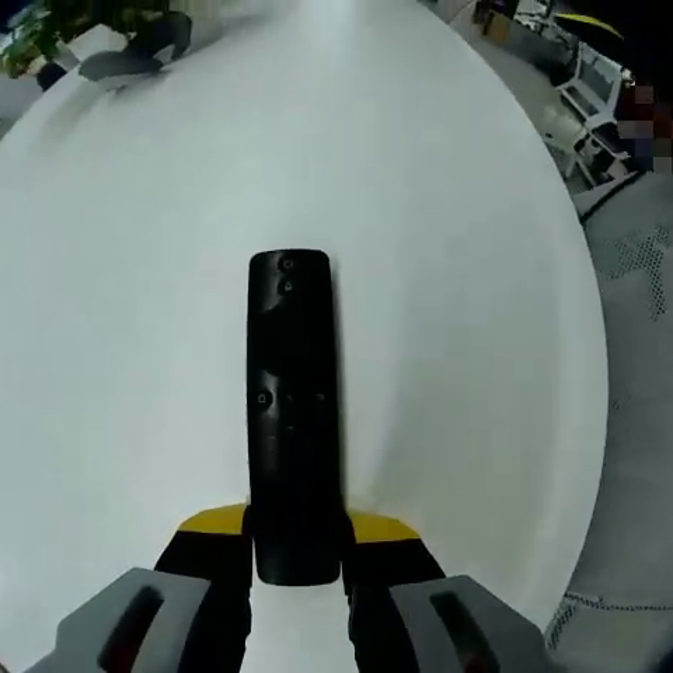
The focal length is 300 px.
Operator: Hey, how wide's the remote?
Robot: ~36 millimetres
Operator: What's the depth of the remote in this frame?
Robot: ~111 millimetres
